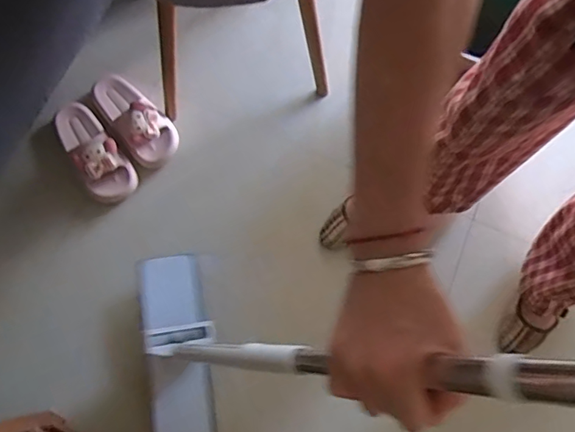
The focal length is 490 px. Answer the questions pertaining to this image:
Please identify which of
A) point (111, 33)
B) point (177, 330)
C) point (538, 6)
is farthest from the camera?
point (111, 33)

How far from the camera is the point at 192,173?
3.550 ft

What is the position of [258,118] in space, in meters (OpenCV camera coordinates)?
(-0.067, -0.224, 1.122)

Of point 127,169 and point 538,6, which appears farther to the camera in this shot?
point 127,169

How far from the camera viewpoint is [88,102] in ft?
3.609

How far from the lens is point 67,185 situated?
3.492ft

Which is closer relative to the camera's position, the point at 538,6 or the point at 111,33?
the point at 538,6

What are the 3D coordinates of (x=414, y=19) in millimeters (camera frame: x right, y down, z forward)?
(75, -116, 286)

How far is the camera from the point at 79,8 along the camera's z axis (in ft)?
3.347

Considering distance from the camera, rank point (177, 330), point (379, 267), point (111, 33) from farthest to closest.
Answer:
point (111, 33)
point (177, 330)
point (379, 267)

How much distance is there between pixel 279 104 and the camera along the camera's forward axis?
3.704 feet

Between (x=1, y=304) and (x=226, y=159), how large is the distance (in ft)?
1.793

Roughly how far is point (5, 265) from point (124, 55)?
0.530m

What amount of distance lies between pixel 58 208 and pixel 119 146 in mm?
189

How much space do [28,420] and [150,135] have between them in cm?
57.0

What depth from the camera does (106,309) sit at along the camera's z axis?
1081mm

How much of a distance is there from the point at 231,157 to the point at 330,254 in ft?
1.035

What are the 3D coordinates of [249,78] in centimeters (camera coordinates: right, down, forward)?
(-8.4, -30.2, 107.0)

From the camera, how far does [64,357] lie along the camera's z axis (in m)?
1.037

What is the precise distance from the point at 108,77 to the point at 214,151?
29.7 cm

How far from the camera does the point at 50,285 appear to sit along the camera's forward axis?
101.9 centimetres

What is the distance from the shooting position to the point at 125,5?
1.145 m

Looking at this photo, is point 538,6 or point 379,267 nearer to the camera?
point 379,267
